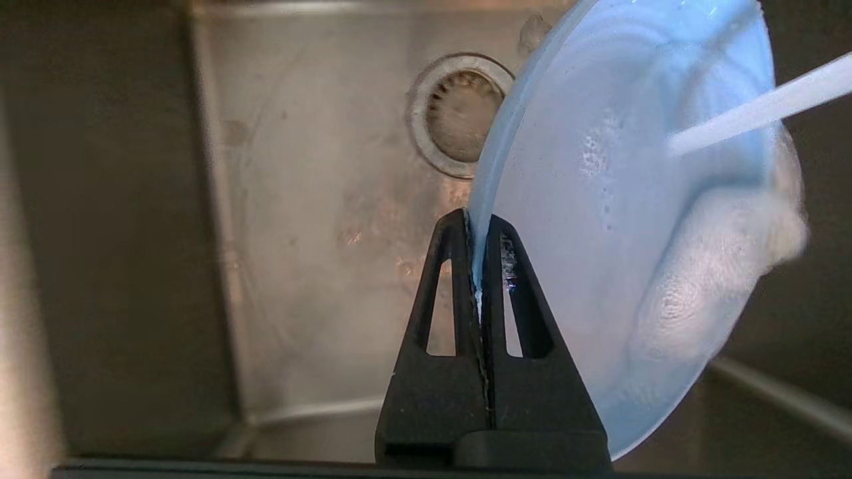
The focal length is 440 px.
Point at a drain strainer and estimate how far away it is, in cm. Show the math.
Location: (462, 85)
Endpoints: (430, 163), (475, 55)
Size in the image = sqrt((475 - 430)^2 + (163 - 55)^2) = 117 px
Actual size ≈ 9.0 cm
Distance = focal length * actual size / size in the image = 440 * 9.0 / 117 = 33.8 cm
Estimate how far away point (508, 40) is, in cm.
33.9
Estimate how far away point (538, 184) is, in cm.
17.0
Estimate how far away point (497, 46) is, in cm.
33.8
